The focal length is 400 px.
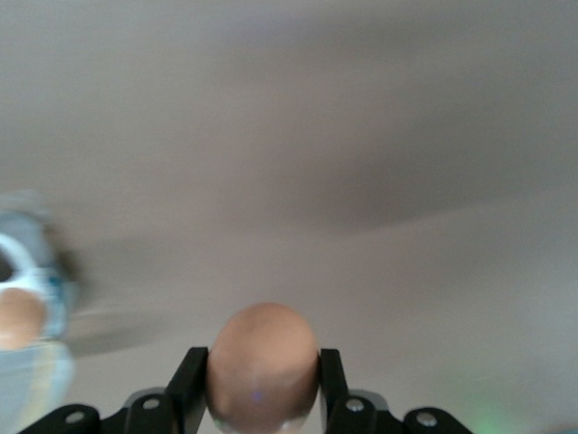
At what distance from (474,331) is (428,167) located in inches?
7.47

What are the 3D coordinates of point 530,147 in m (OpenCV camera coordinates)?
(0.179, -0.051, 0.294)

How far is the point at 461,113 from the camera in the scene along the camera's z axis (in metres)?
0.279

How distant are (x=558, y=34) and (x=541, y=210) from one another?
0.133 meters

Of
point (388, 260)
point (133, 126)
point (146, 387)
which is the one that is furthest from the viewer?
point (146, 387)

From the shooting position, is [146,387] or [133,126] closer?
[133,126]

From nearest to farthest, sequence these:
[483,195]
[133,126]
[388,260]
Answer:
[133,126] < [483,195] < [388,260]

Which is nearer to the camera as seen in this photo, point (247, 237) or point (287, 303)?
point (247, 237)

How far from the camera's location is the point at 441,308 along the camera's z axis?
368mm

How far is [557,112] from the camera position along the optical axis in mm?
282

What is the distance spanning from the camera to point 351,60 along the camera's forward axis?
25.7 cm

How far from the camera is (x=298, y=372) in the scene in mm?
142

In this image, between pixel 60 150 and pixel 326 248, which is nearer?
pixel 60 150

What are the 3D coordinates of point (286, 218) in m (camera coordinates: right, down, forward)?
(-0.002, 0.001, 0.311)

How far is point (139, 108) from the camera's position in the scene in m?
0.264

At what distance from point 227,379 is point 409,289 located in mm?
250

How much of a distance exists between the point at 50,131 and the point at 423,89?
25.1cm

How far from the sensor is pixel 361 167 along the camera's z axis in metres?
0.294

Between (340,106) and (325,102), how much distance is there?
1.1 centimetres

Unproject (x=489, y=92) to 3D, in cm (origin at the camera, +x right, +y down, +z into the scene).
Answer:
(13.6, -8.5, 27.2)

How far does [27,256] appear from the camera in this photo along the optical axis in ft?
0.932

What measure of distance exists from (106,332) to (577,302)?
1.445 ft

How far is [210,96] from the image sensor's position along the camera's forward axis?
0.263m
